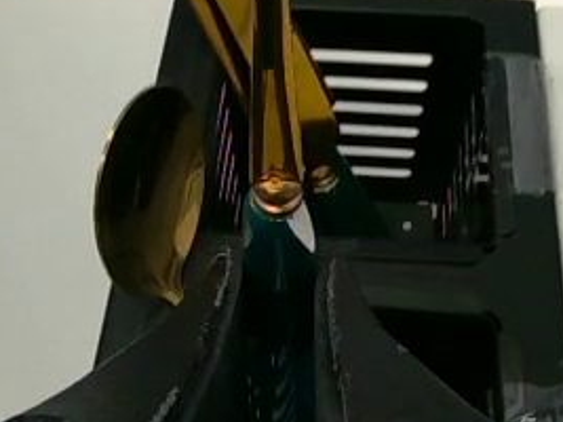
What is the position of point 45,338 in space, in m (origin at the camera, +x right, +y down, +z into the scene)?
(-0.092, 0.050, 0.329)

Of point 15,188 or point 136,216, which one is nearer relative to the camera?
point 136,216

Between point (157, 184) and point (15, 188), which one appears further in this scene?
point (15, 188)

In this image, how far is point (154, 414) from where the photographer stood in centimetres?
8.0

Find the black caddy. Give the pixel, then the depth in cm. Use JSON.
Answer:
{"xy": [382, 3], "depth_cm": 24.0}

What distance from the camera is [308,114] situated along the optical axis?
0.802 ft

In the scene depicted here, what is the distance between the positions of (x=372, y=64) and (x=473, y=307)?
94mm

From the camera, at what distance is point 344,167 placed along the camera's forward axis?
256 millimetres

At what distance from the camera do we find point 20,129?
1.249 ft

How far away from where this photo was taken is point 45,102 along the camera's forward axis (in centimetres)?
38.8

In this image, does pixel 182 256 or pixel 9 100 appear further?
pixel 9 100

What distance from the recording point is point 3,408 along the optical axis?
31.6 centimetres

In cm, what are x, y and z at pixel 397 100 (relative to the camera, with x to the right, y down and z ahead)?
(3.7, -3.6, 26.4)

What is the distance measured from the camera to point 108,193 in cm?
15.8

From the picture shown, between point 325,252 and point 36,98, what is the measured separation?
0.238 meters

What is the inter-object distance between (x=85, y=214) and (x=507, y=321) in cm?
21.8

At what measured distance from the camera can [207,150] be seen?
22.1 centimetres
